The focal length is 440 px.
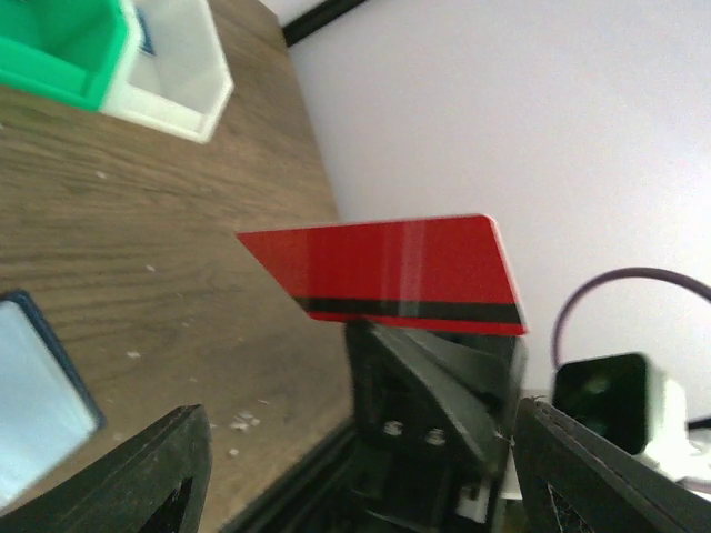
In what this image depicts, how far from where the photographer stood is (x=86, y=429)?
10.71 inches

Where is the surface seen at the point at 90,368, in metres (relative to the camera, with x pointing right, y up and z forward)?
(-0.189, -0.068, 0.301)

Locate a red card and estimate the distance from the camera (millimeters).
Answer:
(389, 272), 133 millimeters

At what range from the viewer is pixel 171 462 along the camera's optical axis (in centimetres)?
7.5

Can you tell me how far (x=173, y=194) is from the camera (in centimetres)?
42.7

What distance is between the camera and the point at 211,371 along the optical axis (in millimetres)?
400

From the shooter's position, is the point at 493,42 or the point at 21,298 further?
the point at 493,42

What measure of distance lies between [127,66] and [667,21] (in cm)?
72.6

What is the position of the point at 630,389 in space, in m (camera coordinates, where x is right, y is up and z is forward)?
(0.102, -0.045, 0.162)

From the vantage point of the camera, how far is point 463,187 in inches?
29.53

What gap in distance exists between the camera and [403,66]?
2.574ft

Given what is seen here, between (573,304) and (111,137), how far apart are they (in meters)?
0.66

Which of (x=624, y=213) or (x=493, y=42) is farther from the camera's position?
(x=493, y=42)

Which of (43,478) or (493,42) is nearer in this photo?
(43,478)

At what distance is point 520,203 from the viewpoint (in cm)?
71.6

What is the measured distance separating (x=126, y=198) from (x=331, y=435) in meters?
0.36

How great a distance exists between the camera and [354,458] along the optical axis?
0.21 meters

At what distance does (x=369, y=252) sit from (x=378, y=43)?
2.591ft
